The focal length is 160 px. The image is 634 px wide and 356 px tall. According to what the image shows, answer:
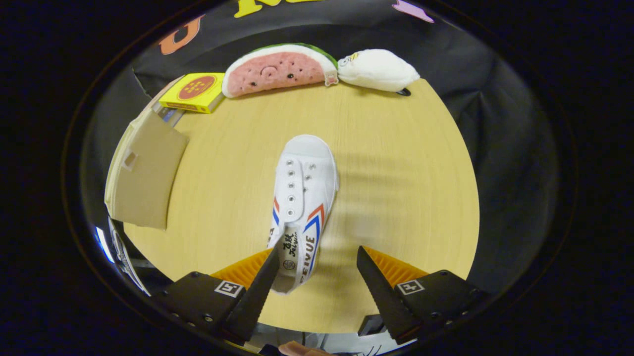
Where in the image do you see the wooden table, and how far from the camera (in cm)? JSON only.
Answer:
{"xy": [396, 188], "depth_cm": 22.7}

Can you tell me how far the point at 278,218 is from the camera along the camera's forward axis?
6.99 inches

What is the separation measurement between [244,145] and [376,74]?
320 mm

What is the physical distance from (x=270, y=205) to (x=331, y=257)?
0.409ft

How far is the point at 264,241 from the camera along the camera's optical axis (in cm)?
21.0

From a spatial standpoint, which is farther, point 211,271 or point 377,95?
point 377,95

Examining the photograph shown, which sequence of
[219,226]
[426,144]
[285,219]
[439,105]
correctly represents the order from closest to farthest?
[285,219] < [219,226] < [426,144] < [439,105]

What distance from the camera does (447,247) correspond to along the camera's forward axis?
0.178m

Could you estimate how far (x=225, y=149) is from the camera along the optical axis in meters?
0.279

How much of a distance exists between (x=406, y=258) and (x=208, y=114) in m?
0.583

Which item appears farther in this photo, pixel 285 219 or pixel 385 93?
pixel 385 93

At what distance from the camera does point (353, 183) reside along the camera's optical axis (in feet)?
0.771

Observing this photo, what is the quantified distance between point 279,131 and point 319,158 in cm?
13.1

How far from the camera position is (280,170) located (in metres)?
0.207

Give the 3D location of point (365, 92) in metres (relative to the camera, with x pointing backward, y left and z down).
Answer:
(-0.312, -0.105, -0.246)

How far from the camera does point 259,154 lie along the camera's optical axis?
0.268m

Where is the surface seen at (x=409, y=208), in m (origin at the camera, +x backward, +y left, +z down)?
(-0.212, -0.132, 0.046)

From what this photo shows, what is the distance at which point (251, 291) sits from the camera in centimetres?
6.5
